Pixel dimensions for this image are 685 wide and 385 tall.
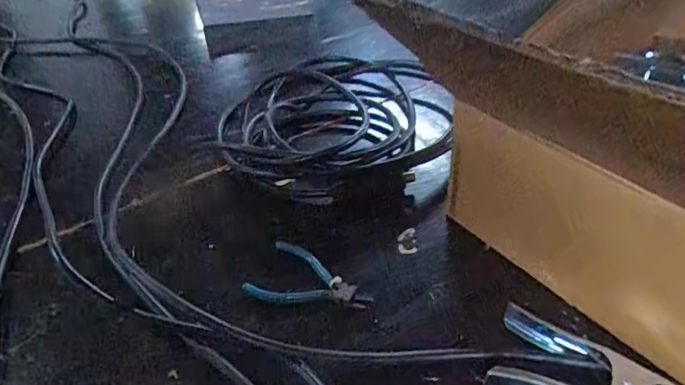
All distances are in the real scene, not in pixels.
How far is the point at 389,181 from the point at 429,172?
0.167 feet

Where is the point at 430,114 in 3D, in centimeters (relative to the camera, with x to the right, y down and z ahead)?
(12.6, -11.2, 69.8)

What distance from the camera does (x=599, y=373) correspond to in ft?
1.227

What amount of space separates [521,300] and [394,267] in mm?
123

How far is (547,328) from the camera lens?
16.01 inches

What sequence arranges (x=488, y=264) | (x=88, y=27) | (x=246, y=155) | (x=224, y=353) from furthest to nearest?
(x=88, y=27), (x=246, y=155), (x=488, y=264), (x=224, y=353)

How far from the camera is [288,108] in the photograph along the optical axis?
682mm

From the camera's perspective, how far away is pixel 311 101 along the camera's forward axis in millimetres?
688

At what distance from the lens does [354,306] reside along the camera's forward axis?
45.6 cm

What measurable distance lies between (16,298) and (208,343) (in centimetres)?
21.1

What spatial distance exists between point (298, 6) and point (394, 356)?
30.06 inches

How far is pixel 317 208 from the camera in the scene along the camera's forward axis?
58.4 cm

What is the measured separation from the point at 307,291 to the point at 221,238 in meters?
0.212

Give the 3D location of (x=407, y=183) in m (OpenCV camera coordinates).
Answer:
(0.075, -0.011, 0.567)

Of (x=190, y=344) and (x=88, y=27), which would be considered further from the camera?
(x=88, y=27)

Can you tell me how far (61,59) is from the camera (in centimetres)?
102.1

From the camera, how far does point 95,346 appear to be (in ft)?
1.442

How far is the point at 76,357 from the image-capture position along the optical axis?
0.437 meters

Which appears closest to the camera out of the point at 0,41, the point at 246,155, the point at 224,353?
the point at 224,353

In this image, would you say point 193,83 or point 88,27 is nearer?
point 193,83

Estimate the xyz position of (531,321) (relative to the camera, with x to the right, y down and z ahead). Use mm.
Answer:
(158, 108, 410)

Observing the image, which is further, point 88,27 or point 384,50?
point 88,27

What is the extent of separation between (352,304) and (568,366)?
186 millimetres
